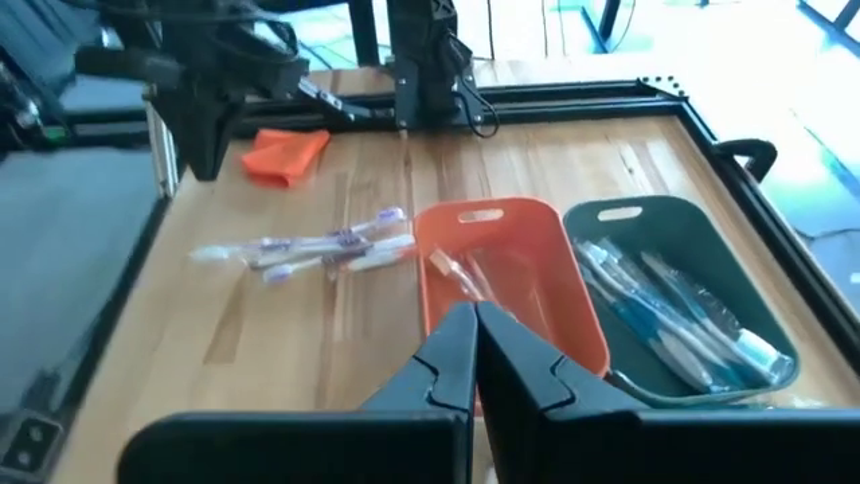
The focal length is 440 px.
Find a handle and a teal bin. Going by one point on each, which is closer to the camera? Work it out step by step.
Handle: at (754, 148), depth ≈ 56.5 cm
Teal bin: at (667, 229), depth ≈ 45.6 cm
Comparison: 45.6 < 56.5
Closer: teal bin
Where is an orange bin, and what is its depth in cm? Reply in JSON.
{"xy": [500, 234], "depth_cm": 47.8}
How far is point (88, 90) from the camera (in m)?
2.334
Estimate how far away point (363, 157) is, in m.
0.615
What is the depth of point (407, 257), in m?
0.502
